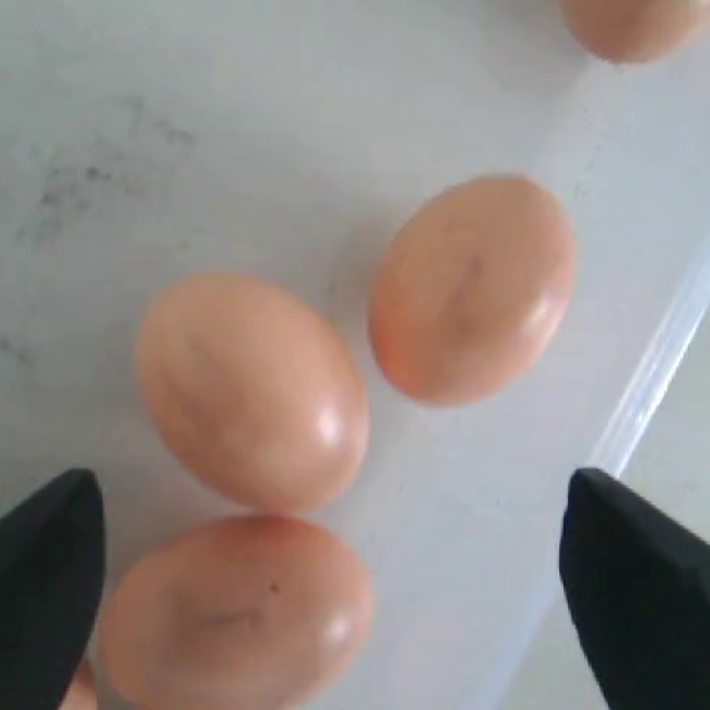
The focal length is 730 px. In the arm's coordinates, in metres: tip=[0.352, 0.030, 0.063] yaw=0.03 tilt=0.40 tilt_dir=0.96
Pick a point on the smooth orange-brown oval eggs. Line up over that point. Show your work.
Smooth orange-brown oval eggs: pixel (253, 386)
Spot straight below the gripper: (308, 478)
Gap right in the image ≈ -0.011 m
Gap up in the image ≈ 0.019 m
Image right, in the arm's axes = (cos(yaw), sin(yaw)) = (cos(0.03), sin(0.03)) = (1.000, 0.030)
Image up, in the arm's axes = (-sin(yaw), cos(yaw)) = (-0.030, 1.000)
Move = gap right * image right + gap up * image up = -0.011 * (1.000, 0.030) + 0.019 * (-0.030, 1.000) = (-0.012, 0.019) m
Goal = tip + move = (0.352, 0.030) + (-0.012, 0.019) = (0.340, 0.049) m
Distance to move = sqrt((-0.012)^2 + 0.019^2) = 0.022 m
Lined up already (within 0.02 m)? 0.022 >= 0.02, so no
